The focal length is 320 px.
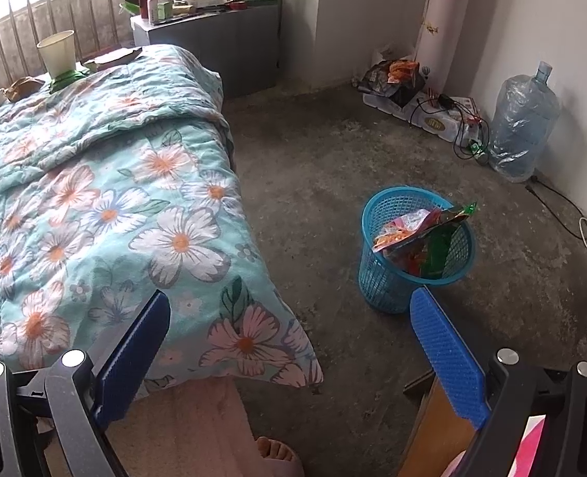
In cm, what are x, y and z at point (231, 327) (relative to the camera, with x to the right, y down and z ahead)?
(-4.1, 6.1, 20.9)

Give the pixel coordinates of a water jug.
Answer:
[525,123]

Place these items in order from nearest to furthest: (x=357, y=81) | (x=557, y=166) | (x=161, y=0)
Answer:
(x=161, y=0)
(x=557, y=166)
(x=357, y=81)

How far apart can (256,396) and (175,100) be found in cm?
56.2

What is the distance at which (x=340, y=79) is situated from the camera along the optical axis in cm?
140.4

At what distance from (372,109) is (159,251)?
1299 millimetres

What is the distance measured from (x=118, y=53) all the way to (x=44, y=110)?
0.602ft

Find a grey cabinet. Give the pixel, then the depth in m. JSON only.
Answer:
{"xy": [219, 45], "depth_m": 1.049}

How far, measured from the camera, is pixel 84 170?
0.275m

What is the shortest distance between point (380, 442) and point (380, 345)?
0.225m

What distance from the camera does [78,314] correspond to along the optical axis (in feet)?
0.601

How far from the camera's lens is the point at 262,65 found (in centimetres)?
124.6

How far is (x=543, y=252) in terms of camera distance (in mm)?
852

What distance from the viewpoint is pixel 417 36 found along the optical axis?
1.311 metres

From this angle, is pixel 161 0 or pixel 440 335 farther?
pixel 161 0

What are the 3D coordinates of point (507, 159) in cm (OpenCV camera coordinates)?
(85.3, -29.2, 103.6)

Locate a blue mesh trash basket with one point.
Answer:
(413, 250)

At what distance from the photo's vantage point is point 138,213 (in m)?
0.240

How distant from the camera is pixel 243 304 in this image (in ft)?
0.699

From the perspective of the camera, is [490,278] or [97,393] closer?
[97,393]
